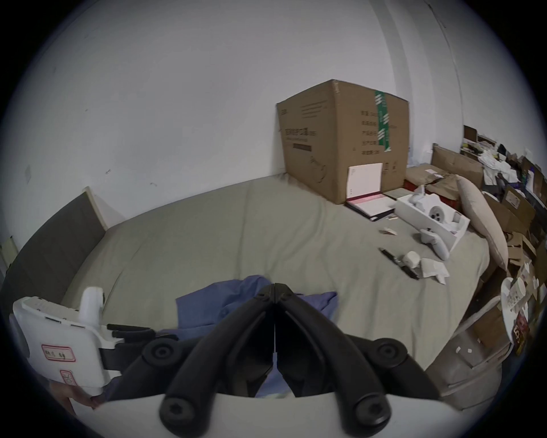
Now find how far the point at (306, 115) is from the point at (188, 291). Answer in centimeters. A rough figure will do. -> roughly 81 cm
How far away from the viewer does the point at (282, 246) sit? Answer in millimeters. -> That's 456 mm.
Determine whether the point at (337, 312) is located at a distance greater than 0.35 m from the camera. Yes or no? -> no
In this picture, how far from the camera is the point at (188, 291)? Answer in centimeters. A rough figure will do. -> 35 cm.
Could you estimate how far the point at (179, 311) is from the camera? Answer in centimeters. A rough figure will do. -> Close to 30 cm.
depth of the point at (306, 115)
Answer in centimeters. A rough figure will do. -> 64 cm.
